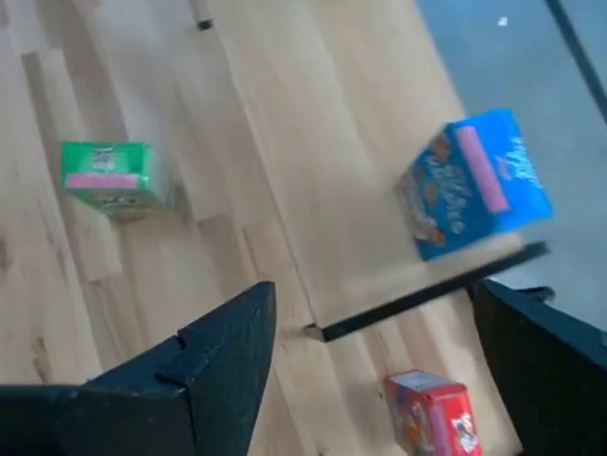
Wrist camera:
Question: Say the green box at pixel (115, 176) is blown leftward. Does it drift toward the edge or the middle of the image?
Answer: the edge

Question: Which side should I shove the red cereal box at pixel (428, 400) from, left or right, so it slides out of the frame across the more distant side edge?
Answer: right

